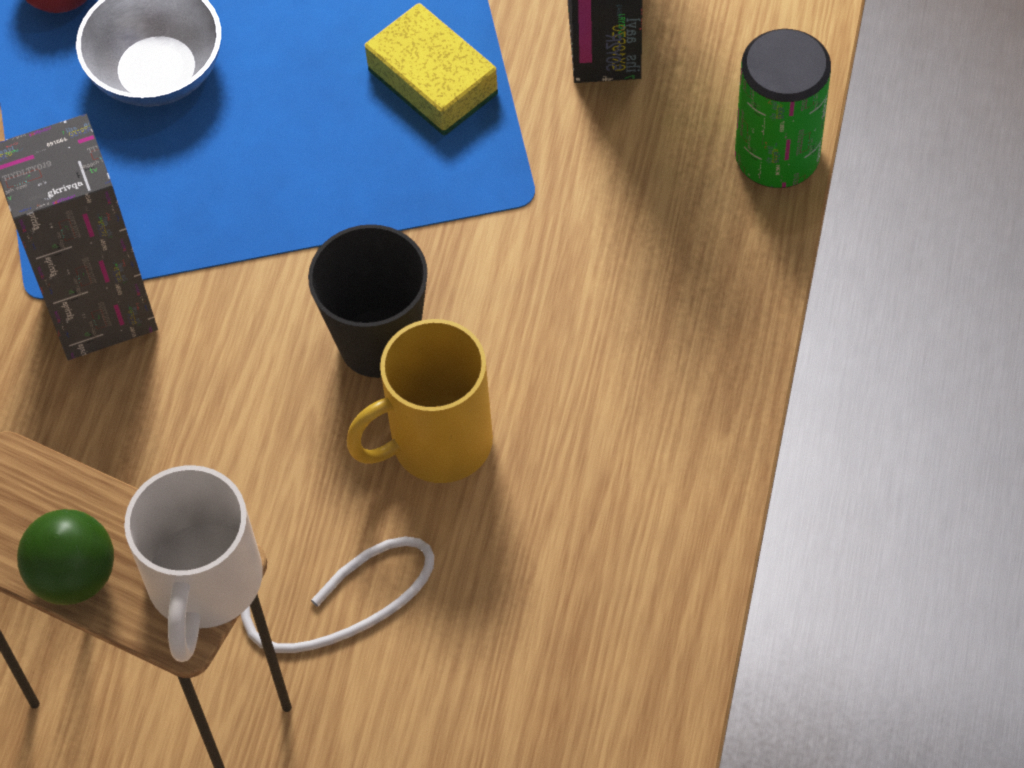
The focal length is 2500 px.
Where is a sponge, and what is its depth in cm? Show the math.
Location: (431, 69)
Edges: (385, 28), (478, 109)
Span in the image = √((478 − 385)² + (109 − 28)²) = 123 px
Real span ≈ 9.8 cm
Depth = focal length × real span ÷ span in the image = 2500 × 9.8 ÷ 123 = 199.2 cm
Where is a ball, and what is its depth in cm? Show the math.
Location: (65, 557)
Edges: (17, 557), (113, 557)
Span in the image = 113 − 17 = 96 px
Real span ≈ 5.5 cm
Depth = focal length × real span ÷ span in the image = 2500 × 5.5 ÷ 96 = 143.2 cm
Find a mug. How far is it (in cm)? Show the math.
Location: (189, 538)
Edges: (165, 470), (225, 622)
Span in the image = √((225 − 165)² + (622 − 470)²) = 163 px
Real span ≈ 10.0 cm
Depth = focal length × real span ÷ span in the image = 2500 × 10.0 ÷ 163 = 153.4 cm
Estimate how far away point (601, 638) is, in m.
1.749
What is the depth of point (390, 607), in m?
1.759
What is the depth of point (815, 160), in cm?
191.4
